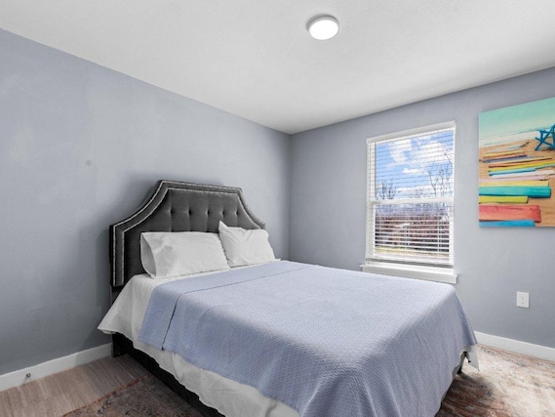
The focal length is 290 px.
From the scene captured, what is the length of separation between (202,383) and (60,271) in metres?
1.52

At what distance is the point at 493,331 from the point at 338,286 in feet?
5.55

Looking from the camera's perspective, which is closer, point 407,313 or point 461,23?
point 407,313

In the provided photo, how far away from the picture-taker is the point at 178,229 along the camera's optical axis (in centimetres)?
280

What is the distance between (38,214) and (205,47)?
5.65 ft

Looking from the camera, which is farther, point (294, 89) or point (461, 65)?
point (294, 89)

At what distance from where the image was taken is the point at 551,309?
231 cm

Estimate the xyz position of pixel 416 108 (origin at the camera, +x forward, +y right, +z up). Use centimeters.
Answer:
(309, 150, 107)

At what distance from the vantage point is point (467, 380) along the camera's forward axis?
2.02m

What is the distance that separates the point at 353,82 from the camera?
8.75 feet

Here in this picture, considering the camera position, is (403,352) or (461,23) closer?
(403,352)

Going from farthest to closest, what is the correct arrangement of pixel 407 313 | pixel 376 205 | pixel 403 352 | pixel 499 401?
pixel 376 205, pixel 499 401, pixel 407 313, pixel 403 352

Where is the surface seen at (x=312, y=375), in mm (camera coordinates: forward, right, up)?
(1079, 132, -620)

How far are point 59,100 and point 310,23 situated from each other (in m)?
1.95

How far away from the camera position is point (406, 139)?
10.6 ft

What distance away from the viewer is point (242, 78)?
104 inches

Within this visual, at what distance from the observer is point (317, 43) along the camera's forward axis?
2.09m

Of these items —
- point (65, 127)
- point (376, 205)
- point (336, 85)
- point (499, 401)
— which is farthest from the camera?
point (376, 205)

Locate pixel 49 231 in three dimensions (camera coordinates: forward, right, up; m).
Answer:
(2.19, -1.69, -0.17)

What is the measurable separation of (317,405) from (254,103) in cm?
288

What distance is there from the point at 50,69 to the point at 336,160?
2.94 metres

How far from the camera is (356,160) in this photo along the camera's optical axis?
357 centimetres

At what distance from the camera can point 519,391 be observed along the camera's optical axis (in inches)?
74.8
